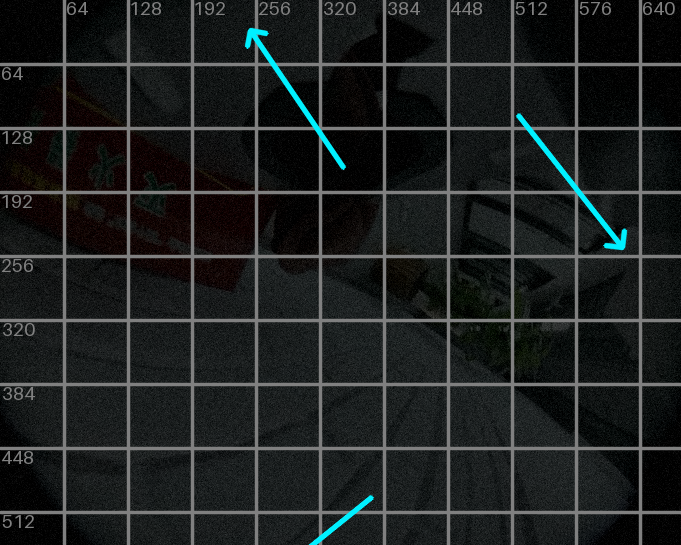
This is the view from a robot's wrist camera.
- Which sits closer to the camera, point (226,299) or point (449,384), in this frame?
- Point (226,299).
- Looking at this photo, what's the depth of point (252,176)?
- Approx. 0.067m.
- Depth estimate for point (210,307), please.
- Approx. 0.150m.
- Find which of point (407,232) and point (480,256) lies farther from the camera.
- Point (480,256).
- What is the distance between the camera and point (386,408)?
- Approx. 0.167m.
